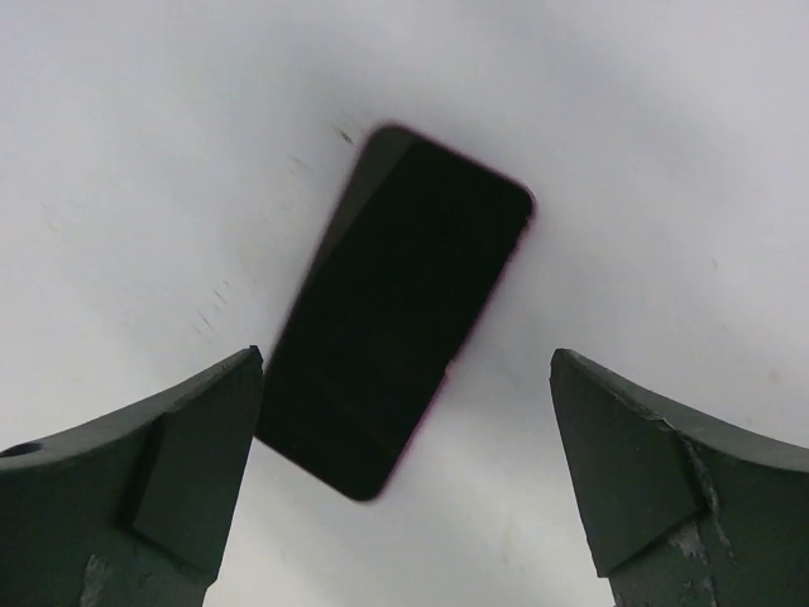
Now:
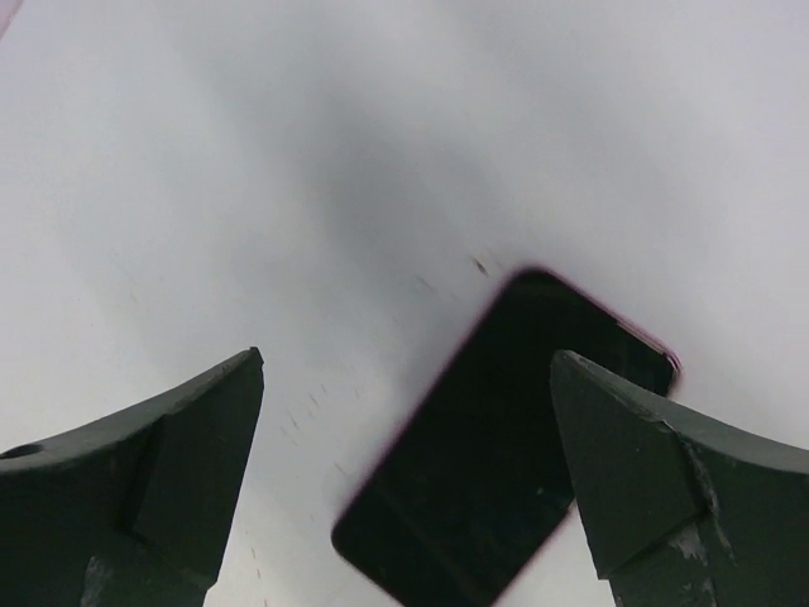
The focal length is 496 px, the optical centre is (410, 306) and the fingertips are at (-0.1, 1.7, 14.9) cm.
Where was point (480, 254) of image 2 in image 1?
[344, 124]
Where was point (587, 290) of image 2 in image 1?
[440, 138]
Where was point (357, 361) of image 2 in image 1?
[249, 250]
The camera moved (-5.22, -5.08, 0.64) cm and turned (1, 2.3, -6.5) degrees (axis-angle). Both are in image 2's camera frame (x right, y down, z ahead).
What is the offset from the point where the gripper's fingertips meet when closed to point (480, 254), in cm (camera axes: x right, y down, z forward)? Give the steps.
Same point in image 1: (344, 124)
Lens distortion: small
Corrected for the turn = (344, 124) rotated by (-1, -2.3, 6.5) degrees = (345, 125)
Parallax in x = 345 − 480 = -135 px
Pixels from centre = 345 − 410 = -65 px
Depth = (focal length × move right − pixels from centre × move ahead) / parallax = (496 × (-5.22) − (-65) × 0.64) / (-135) = (-2589.12 − (-41.6)) / (-135) = -2547.52 / (-135) = 18.9 cm
Right of the camera = (x − centre x) × depth / focal length = (480 − 410) × 18.9 / 496 = 2.7 cm
Down from the camera = (y − centre y) × depth / focal length = (254 − 306) × 18.9 / 496 = -2.0 cm
From the fingertips = (right, down, depth) − fingertips = (2.7, -2.0, 18.9) − (-0.1, 1.7, 14.9) = (2.8, -3.7, 4.0) cm
If I closed now, would that point be between the fingertips? no
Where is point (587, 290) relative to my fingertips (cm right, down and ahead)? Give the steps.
Same point in image 1: (440, 138)
Lens distortion: small
Corrected for the turn = (440, 138) rotated by (-1, -2.3, 6.5) degrees = (438, 151)
Parallax in x = 438 − 587 = -149 px
Pixels from centre = 438 − 410 = 28 px
Depth = (focal length × move right − pixels from centre × move ahead) / parallax = (496 × (-5.22) − 28 × 0.64) / (-149) = (-2589.12 − 17.92) / (-149) = -2607.04 / (-149) = 17.5 cm
Right of the camera = (x − centre x) × depth / focal length = (587 − 410) × 17.5 / 496 = 6.2 cm
Down from the camera = (y − centre y) × depth / focal length = (290 − 306) × 17.5 / 496 = -0.6 cm
From the fingertips = (right, down, depth) − fingertips = (6.2, -0.6, 17.5) − (-0.1, 1.7, 14.9) = (6.3, -2.3, 2.6) cm
If I closed now, would that point be between the fingertips? no
